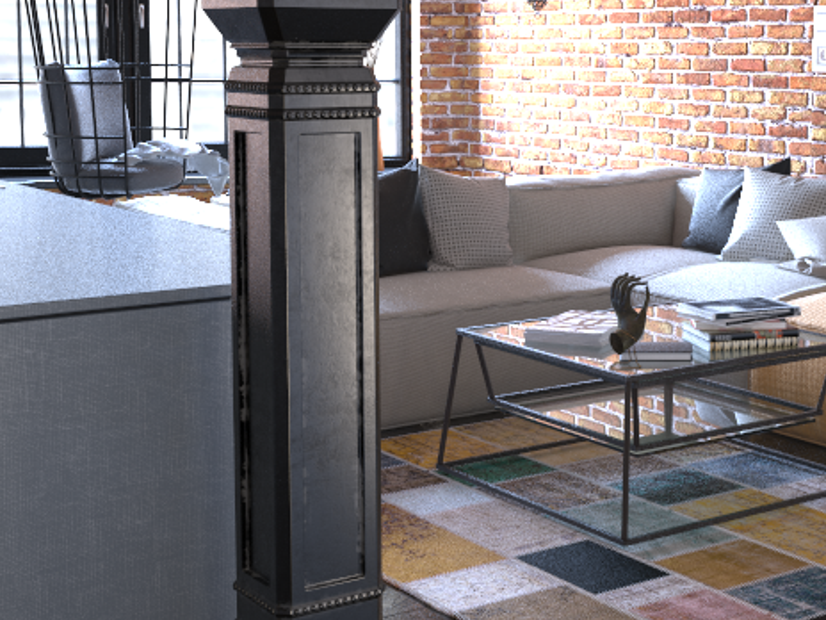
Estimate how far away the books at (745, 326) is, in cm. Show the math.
Endpoints: (686, 325), (789, 325)
Real size ≈ 27.0 cm
Size in pixels = 789 - 686 = 103 px
Focal length ≈ 1580 px
Depth = focal length × real size / size in pixels = 1580 × 27.0 / 103 = 414.2 cm
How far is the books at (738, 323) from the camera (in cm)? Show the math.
Endpoints: (677, 320), (793, 323)
Real size ≈ 30.4 cm
Size in pixels = √((793 - 677)² + (323 - 320)²) = 116 px
Depth = focal length × real size / size in pixels = 1580 × 30.4 / 116 = 414.1 cm
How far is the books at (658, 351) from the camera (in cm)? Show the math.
Endpoints: (623, 351), (693, 350)
Real size ≈ 17.5 cm
Size in pixels = √((693 - 623)² + (351 - 350)²) = 70 px
Depth = focal length × real size / size in pixels = 1580 × 17.5 / 70 = 395.0 cm
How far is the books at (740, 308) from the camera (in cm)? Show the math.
Endpoints: (685, 314), (793, 305)
Real size ≈ 28.5 cm
Size in pixels = √((793 - 685)² + (314 - 305)²) = 108 px
Depth = focal length × real size / size in pixels = 1580 × 28.5 / 108 = 416.9 cm
